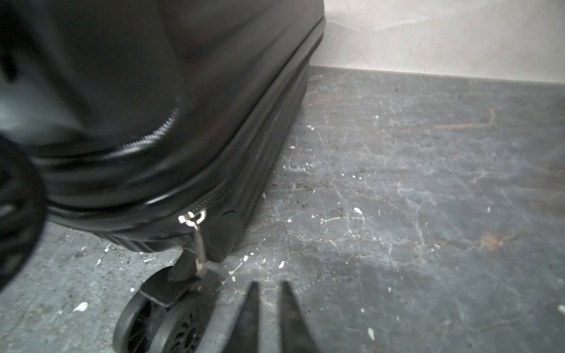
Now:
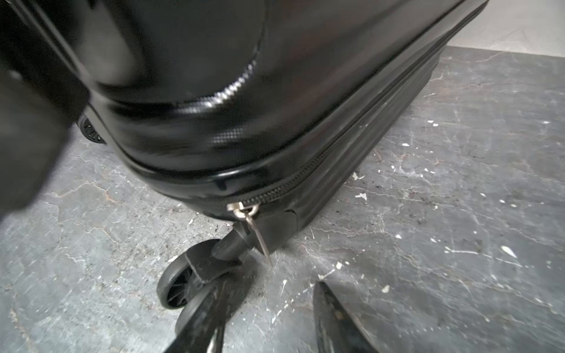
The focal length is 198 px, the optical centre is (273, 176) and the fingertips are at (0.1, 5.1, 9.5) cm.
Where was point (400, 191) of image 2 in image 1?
[290, 184]
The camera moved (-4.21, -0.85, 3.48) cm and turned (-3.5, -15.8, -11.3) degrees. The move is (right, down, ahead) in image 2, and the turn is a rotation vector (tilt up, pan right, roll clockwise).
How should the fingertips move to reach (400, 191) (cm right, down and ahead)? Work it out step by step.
Match in image 1: (290, 184)
Lens distortion: small
Corrected for the turn = (290, 184) rotated by (3.5, 15.8, 11.3) degrees = (347, 181)
Disparity in x = 347 − 400 = -53 px
Pixels from centre = 347 − 273 = 74 px
Depth = (focal length × move right − pixels from centre × move ahead) ÷ disparity = (198 × (-4.21) − 74 × 3.48) ÷ (-53) = (-833.58 − 257.52) ÷ (-53) = -1091.1 ÷ (-53) = 20.6 cm
Right of the camera ≈ 13.4 cm
Down from the camera ≈ 1.5 cm
Offset = (right, down, depth) − fingertips = (13.4, 1.5, 20.6) − (0.1, 5.1, 9.5) = (13.3, -3.6, 11.1) cm
Between the fingers? no
